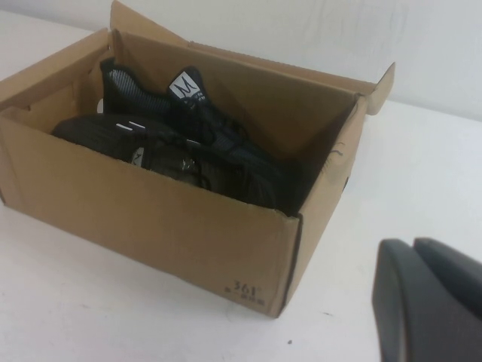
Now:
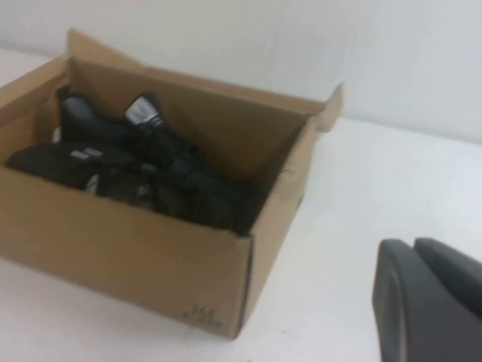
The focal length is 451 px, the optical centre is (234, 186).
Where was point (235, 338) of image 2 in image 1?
[277, 316]
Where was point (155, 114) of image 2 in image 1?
[198, 89]
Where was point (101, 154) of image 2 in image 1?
[144, 127]
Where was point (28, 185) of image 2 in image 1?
[75, 156]
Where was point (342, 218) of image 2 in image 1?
[386, 202]
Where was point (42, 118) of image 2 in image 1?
[86, 90]
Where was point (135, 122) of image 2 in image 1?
[179, 97]
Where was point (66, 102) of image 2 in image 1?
[110, 74]
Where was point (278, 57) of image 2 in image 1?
[323, 34]
